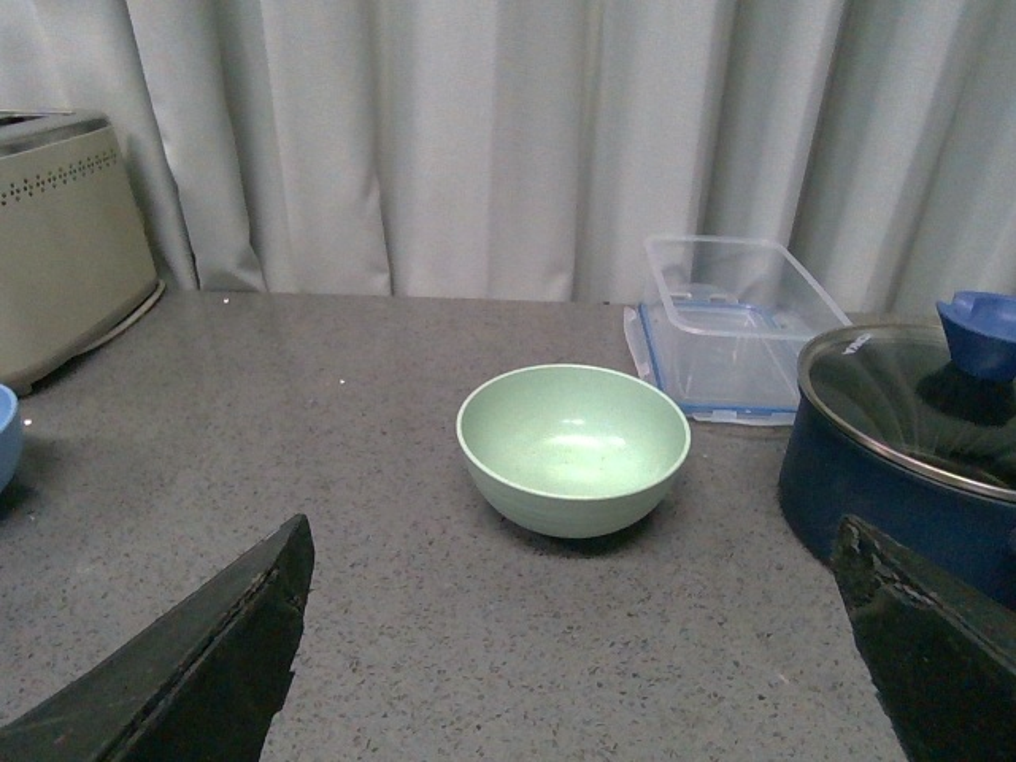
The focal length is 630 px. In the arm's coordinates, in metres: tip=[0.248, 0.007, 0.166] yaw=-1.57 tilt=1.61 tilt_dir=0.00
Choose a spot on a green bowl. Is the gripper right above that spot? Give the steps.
Green bowl: pixel (572, 450)
Going straight down, the gripper lands: below the picture
Error right in the picture ≈ 0.031 m
Error up in the picture ≈ 0.279 m
Picture right, in the arm's axes = (cos(yaw), sin(yaw)) = (cos(-1.57), sin(-1.57)) = (0.001, -1.000)
Picture up, in the arm's axes = (-sin(yaw), cos(yaw)) = (1.000, 0.001)
Move = error right × picture right + error up × picture up = 0.031 × (0.001, -1.000) + 0.279 × (1.000, 0.001) = (0.279, -0.031) m
Target = tip + move = (0.248, 0.007) + (0.279, -0.031) = (0.527, -0.024) m
Length of the move = √(0.279² + (-0.031)²) = 0.281 m
Lined up (within 0.02 m)? 0.281 ≥ 0.02, so no
